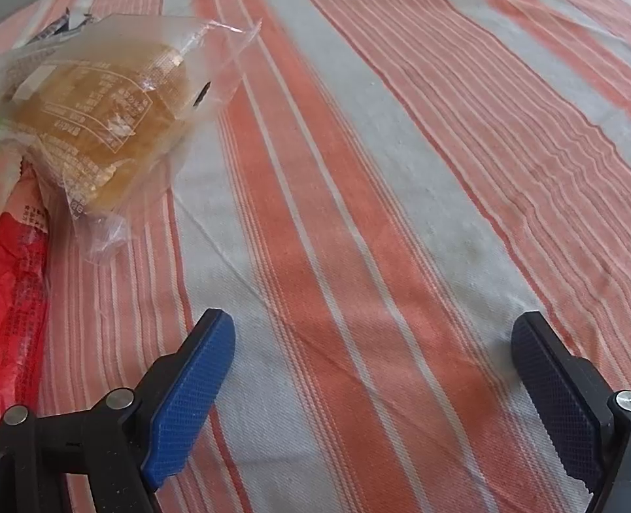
Which of the spot at pixel (286, 491) and the spot at pixel (280, 180) is the camera farther from?
Answer:
the spot at pixel (280, 180)
Distance of the spot at pixel (97, 53) from the lens in centimeters?
Answer:
13.2 cm
Is the spot at pixel (444, 421) less than 5 cm out from the lens? Write 1 for yes and 0 for no.
Answer:
0
Range to the spot at pixel (69, 319) in centimeters?
Answer:
13.9 cm
Tell me which of the spot at pixel (582, 205) and the spot at pixel (425, 486) sits nearer to the lens.
Answer:
the spot at pixel (425, 486)
